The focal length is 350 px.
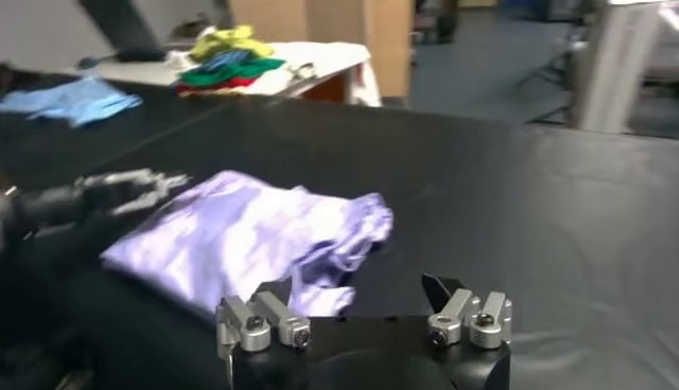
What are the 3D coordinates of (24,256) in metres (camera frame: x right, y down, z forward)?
(-0.414, 0.073, 0.452)

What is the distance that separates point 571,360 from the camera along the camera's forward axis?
0.263 m

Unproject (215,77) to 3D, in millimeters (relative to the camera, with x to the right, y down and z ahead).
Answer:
(-337, -330, 932)

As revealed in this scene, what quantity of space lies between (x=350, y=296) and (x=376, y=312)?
29 millimetres

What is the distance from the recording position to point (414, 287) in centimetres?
33.7

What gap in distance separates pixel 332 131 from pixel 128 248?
0.396 m

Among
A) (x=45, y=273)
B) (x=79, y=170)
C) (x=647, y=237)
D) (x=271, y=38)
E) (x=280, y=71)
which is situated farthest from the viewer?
(x=271, y=38)

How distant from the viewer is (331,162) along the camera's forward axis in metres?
0.561

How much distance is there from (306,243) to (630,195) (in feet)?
1.278

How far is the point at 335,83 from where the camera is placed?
142.2 cm

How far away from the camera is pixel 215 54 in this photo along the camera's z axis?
3.184 ft

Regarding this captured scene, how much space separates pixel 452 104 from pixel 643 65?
1.894 meters

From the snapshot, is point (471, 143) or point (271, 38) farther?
point (271, 38)

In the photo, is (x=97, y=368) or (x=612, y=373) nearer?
(x=612, y=373)

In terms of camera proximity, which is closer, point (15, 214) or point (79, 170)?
point (15, 214)

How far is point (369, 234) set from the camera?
377mm

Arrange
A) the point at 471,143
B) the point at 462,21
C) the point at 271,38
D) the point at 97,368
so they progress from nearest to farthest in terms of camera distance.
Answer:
the point at 97,368 < the point at 471,143 < the point at 271,38 < the point at 462,21

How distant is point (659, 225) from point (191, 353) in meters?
0.489

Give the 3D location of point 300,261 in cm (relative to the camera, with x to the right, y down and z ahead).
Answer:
(-4.0, 5.8, 33.9)

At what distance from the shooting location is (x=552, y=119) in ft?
7.577

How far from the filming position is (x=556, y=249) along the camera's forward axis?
1.173ft

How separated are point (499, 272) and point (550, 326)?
0.216 feet

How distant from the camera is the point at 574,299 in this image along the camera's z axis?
1.007 ft
